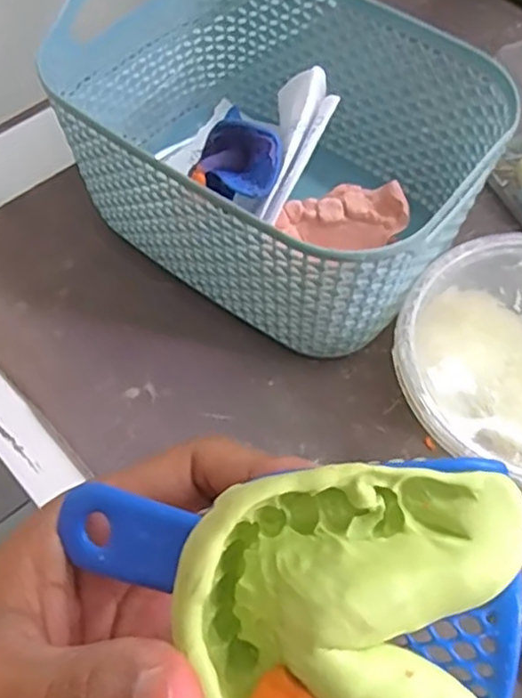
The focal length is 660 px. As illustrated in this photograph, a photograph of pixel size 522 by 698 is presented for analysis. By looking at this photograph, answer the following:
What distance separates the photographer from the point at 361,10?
0.276 meters

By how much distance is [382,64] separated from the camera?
0.934 ft

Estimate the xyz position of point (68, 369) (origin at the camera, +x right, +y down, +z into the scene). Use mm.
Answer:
(-81, 9, 279)

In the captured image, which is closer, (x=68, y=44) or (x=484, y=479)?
(x=484, y=479)

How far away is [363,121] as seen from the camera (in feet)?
1.016

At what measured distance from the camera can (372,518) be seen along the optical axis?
5.05 inches

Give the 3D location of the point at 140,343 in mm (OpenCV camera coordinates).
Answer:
(-52, -2, 287)

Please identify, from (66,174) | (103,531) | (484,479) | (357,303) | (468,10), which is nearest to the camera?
(484,479)

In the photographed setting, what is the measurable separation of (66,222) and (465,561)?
0.256 m

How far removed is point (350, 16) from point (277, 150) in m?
0.069

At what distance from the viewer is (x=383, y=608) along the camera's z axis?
0.373ft

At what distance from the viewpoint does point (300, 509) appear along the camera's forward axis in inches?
5.31

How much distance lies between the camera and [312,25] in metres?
0.296

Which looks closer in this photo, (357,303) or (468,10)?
(357,303)

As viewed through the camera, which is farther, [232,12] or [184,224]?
[232,12]

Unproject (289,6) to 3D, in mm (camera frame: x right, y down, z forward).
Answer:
(12, -148, 293)

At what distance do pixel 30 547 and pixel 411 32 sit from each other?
23.4cm

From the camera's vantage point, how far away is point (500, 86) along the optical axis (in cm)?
25.4

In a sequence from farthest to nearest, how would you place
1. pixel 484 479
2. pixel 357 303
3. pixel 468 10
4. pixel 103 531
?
1. pixel 468 10
2. pixel 357 303
3. pixel 103 531
4. pixel 484 479

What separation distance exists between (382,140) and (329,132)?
2.9 cm

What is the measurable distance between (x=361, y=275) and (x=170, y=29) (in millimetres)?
168

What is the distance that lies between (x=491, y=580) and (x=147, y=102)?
0.276 m

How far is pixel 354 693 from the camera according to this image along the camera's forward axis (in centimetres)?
11.3
